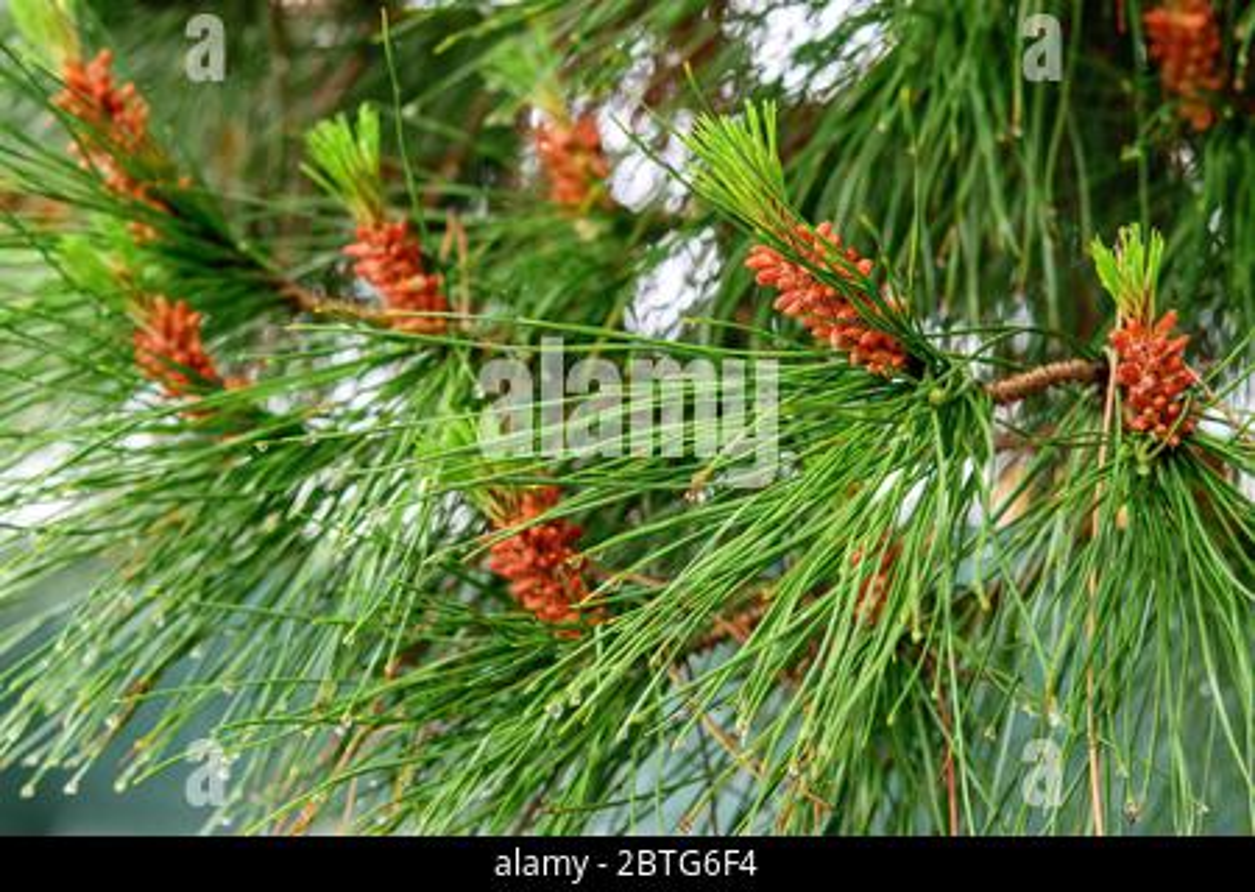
[request] Please report the distance between the lens and the surface at <718, 684>.
[reply] 24.7 inches
[request] Please report the distance between the lens and the orange pine cone seen at <107, 126>.
[reply] 31.3 inches
[request] Please report the distance between the lens and the surface at <603, 216>.
[reply] 34.0 inches
